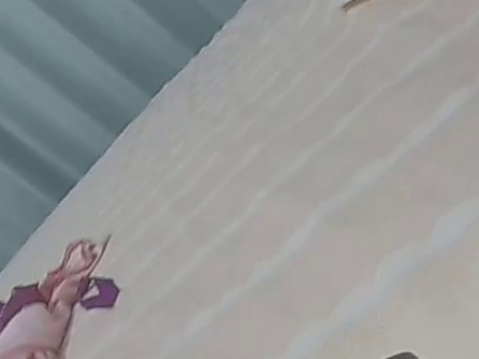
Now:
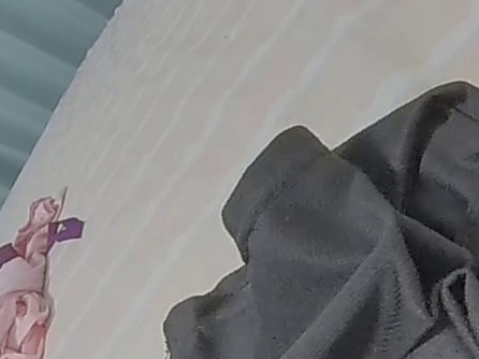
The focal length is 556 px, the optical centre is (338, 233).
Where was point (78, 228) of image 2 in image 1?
[112, 295]
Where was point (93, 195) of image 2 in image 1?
[138, 260]
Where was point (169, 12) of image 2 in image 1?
[259, 72]
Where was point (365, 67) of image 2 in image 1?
out of view
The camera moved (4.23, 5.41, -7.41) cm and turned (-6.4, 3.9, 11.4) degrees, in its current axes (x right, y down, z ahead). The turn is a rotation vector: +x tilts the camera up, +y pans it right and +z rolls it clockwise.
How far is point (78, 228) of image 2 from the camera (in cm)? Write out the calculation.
In image 1: (112, 295)
Lens distortion: too large to triangulate
Estimated depth: about 57.0 cm
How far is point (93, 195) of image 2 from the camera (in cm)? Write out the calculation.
In image 1: (138, 260)
Lens distortion: too large to triangulate
Estimated depth: about 58.2 cm
